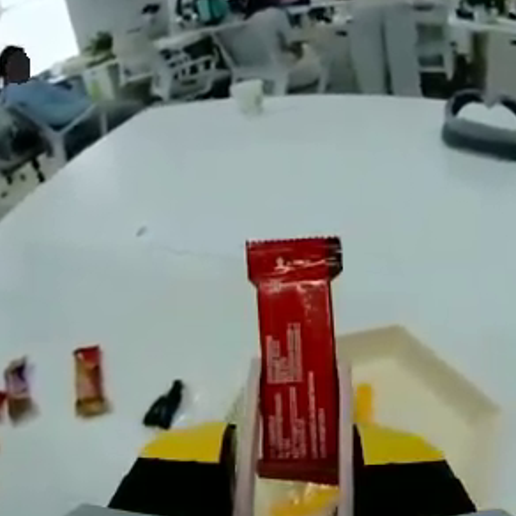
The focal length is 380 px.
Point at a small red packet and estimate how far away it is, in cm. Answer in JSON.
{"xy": [292, 273], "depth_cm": 14.0}
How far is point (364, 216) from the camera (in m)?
0.481
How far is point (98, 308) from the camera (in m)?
0.418
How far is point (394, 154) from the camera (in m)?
0.603
